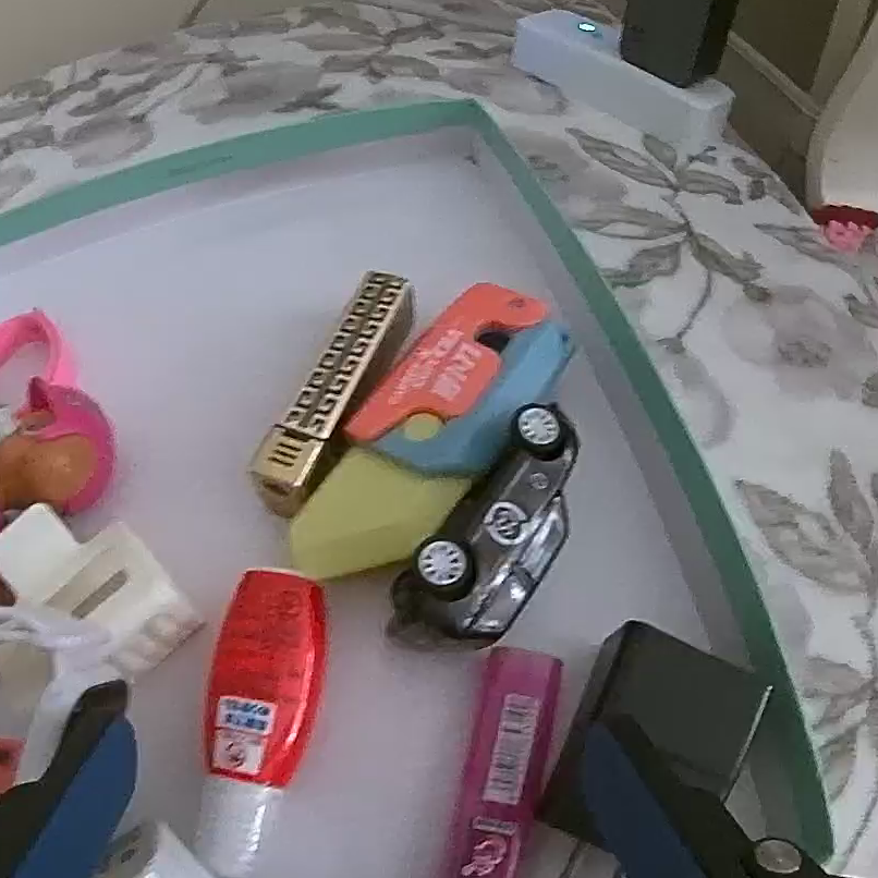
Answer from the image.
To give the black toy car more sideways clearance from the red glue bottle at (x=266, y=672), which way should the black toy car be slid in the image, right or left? Right.
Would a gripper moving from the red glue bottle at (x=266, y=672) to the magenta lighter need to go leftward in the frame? No.
